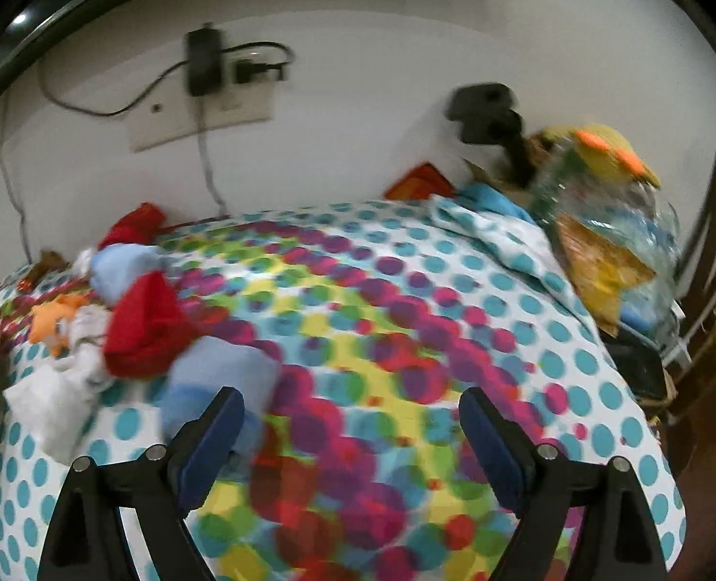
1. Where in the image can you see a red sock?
<146, 325>
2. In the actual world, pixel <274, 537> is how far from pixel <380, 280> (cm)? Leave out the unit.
19.6
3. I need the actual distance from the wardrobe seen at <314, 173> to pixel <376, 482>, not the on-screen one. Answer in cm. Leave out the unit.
no wardrobe in this image
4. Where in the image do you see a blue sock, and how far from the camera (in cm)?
<218, 378>, 12.2cm
